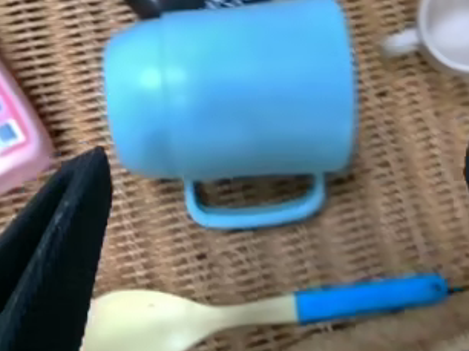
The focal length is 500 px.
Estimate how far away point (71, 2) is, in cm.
26.8
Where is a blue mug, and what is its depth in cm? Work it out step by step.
Location: (232, 77)
Edge pixels: (112, 131), (356, 104)
Span in the image = √((356 − 112)² + (131 − 104)²) = 245 px
Physical span ≈ 9.8 cm
Distance from the camera = focal length × physical span / span in the image = 500 × 9.8 / 245 = 20.0 cm
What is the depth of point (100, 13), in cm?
26.9
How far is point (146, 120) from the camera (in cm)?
19.5
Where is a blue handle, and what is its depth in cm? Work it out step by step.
Location: (327, 304)
Edge pixels: (297, 308), (446, 287)
Span in the image = √((446 − 297)² + (308 − 287)²) = 150 px
Physical span ≈ 7.6 cm
Distance from the camera = focal length × physical span / span in the image = 500 × 7.6 / 150 = 25.3 cm
